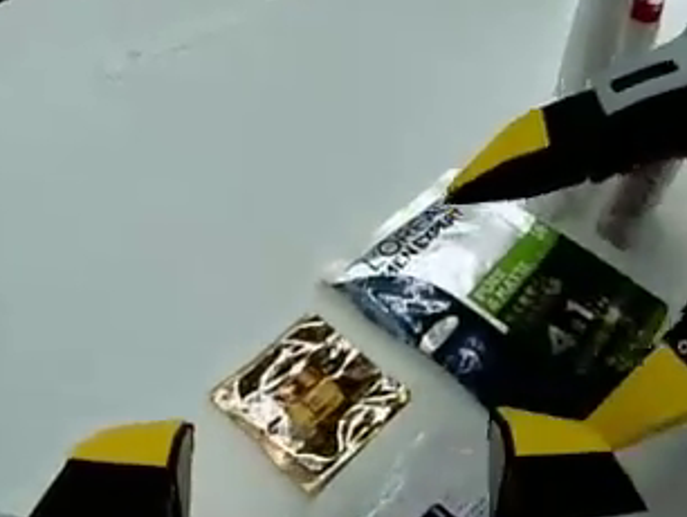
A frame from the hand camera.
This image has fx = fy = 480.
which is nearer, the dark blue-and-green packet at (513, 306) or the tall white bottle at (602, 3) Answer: tall white bottle
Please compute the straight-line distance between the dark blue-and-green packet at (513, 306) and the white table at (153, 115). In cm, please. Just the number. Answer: 29.9
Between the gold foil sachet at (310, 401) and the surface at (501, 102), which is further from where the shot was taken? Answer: surface at (501, 102)
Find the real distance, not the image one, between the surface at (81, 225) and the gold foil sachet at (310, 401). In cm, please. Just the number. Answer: 18.3
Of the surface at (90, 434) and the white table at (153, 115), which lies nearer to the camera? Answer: surface at (90, 434)
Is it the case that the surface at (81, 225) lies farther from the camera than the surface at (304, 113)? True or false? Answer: false
